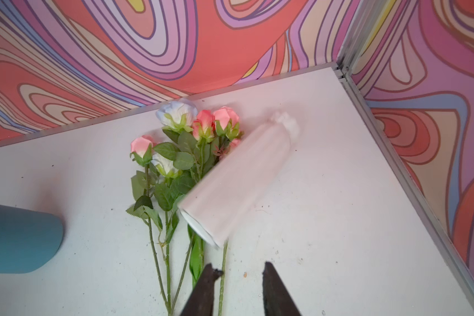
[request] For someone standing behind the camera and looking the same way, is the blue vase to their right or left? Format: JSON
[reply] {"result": "left"}
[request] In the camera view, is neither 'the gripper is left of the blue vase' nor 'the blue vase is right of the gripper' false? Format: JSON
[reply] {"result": "no"}
